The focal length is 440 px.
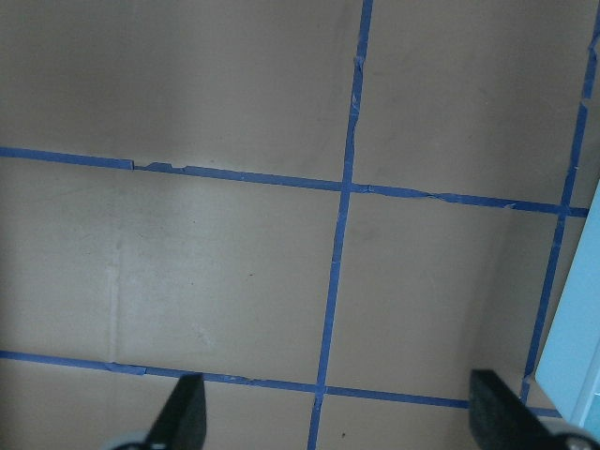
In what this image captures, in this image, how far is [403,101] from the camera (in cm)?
45.3

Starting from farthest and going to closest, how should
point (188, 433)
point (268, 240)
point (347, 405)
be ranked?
point (347, 405)
point (268, 240)
point (188, 433)

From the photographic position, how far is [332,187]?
0.471m

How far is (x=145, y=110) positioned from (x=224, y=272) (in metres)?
0.194

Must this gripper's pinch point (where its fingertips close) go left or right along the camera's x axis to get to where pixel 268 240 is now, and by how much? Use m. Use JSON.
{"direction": "left", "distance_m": 0.049}

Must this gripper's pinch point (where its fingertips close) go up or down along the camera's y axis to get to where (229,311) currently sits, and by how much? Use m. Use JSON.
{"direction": "down", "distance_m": 0.042}

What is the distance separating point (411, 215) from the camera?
1.556 ft

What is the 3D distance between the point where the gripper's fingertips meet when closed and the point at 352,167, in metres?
0.332

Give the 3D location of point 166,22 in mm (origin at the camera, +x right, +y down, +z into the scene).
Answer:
(-138, -207, 444)

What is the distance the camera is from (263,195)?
47.4 centimetres

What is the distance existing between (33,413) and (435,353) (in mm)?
489

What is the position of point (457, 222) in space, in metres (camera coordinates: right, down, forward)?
(0.170, -0.003, 0.475)

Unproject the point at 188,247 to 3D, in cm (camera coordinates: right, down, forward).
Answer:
(-12.6, 2.4, 48.6)

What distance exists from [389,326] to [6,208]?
450 millimetres

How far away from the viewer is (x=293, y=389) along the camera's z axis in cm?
51.4

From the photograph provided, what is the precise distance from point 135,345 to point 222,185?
0.217 metres

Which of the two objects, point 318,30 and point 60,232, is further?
point 60,232

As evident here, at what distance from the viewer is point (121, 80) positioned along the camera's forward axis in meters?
0.455

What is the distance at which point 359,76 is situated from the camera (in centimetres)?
44.9

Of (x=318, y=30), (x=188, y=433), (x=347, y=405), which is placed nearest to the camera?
(x=188, y=433)

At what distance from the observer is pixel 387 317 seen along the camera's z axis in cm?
49.6

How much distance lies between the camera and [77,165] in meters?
0.472

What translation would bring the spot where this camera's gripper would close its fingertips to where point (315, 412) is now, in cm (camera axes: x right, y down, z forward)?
(0.4, 16.5, 36.0)

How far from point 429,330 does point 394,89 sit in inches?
10.61

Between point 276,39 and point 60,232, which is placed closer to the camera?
point 276,39

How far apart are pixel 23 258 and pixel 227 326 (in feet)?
0.797

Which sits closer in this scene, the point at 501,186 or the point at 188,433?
the point at 188,433
